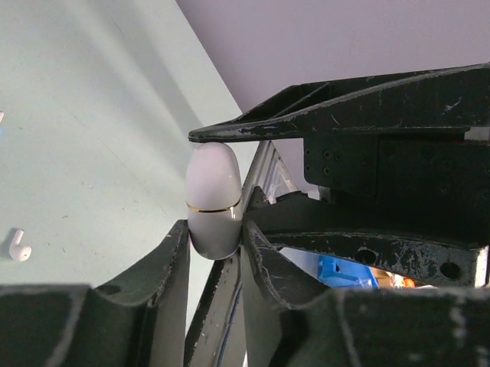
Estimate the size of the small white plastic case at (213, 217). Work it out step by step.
True size ~ 4.8 cm
Opposite edges: (212, 143), (215, 260)
Apparent size = sqrt((215 - 212)**2 + (260 - 143)**2) = 117 px
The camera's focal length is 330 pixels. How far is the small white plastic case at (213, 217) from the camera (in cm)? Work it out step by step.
Distance from the camera = focal length * true size / apparent size = 330 * 4.8 / 117 = 13.5 cm
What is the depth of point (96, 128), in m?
0.444
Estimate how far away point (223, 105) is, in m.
0.777
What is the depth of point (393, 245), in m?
0.146
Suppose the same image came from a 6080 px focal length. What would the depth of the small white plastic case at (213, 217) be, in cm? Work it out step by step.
Distance from the camera = focal length * true size / apparent size = 6080 * 4.8 / 117 = 249.4 cm
